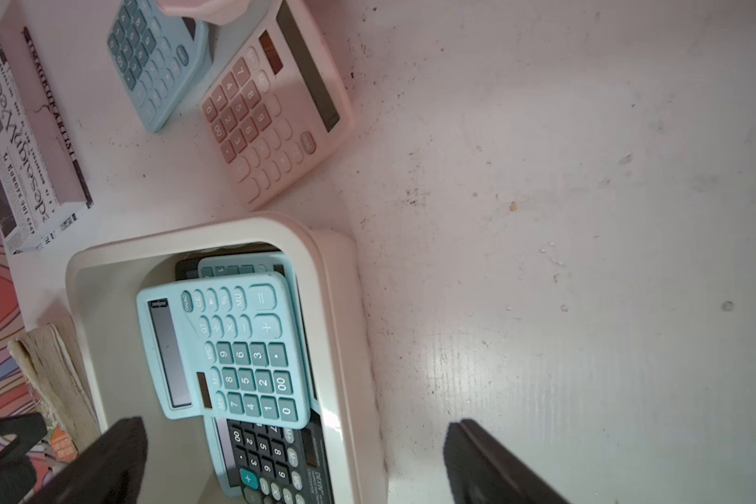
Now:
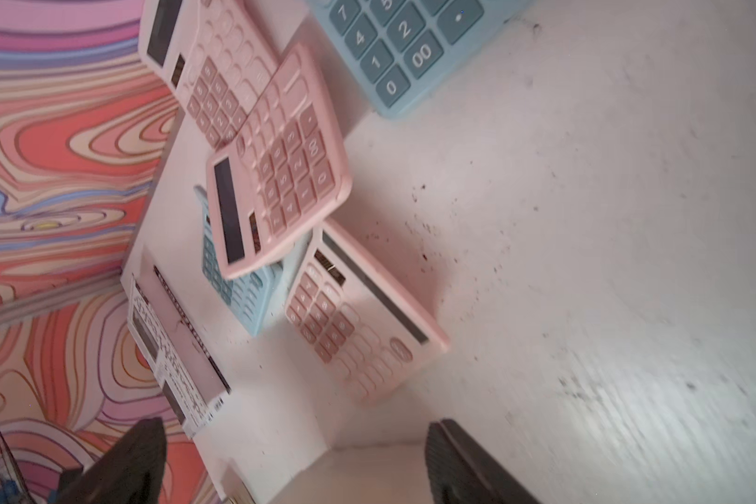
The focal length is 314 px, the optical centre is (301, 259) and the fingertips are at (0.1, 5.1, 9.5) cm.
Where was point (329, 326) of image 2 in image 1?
[246, 119]
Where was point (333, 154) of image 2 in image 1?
out of view
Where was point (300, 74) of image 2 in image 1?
out of view
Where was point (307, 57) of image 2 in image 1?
out of view
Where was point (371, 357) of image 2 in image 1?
[276, 152]
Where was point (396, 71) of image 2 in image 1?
out of view
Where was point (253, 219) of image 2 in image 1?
out of view
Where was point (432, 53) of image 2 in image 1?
out of view
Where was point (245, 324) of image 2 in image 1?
[145, 115]
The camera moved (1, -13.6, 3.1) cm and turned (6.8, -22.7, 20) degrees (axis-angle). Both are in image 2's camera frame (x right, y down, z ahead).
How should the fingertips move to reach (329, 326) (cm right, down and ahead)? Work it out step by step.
Match in image 1: (246, 119)
Lens distortion: small, but non-square pixels can throw off triangulation
Depth: about 27.7 cm
Right of the camera: about 2.5 cm
Down from the camera: about 5.5 cm
From the fingertips = (right, down, depth) - fingertips = (2.5, 5.5, 27.7) - (0.1, 5.1, 9.5) = (2.4, 0.4, 18.2) cm
Between the fingers? no
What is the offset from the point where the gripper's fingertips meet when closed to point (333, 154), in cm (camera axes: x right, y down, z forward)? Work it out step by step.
Match in image 1: out of view, so can't triangulate
Depth: about 19.7 cm
Right of the camera: about 2.0 cm
Down from the camera: about -6.1 cm
From the fingertips = (right, down, depth) - fingertips = (2.0, -6.1, 19.7) - (0.1, 5.1, 9.5) = (1.9, -11.2, 10.2) cm
Between the fingers? no
